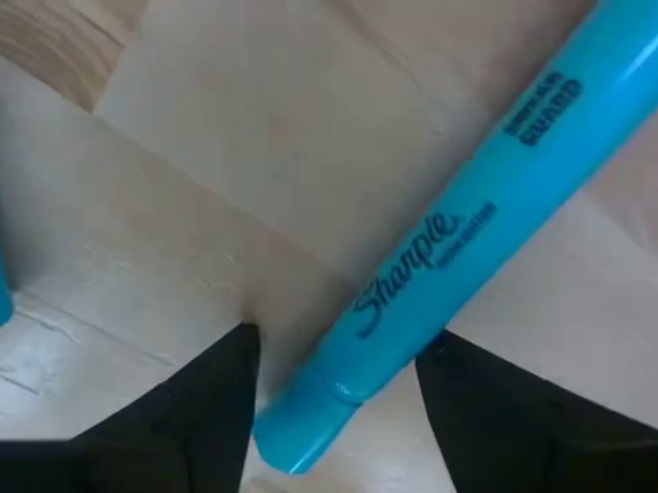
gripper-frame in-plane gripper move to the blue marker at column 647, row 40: right 1.6 inches and up 2.4 inches
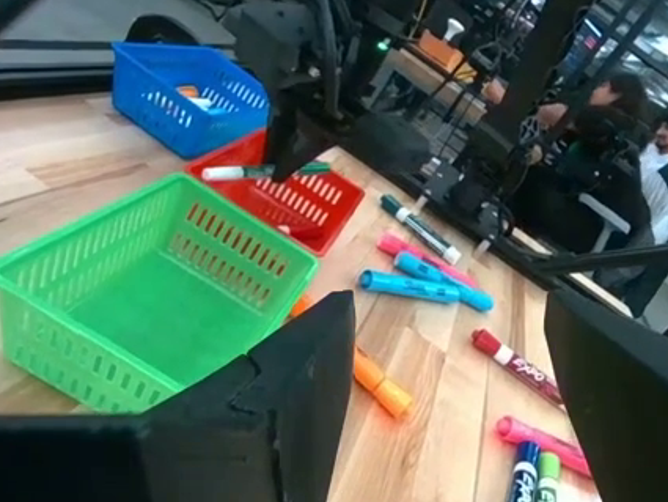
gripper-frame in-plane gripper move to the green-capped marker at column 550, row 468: right 3.8 inches and down 9.6 inches
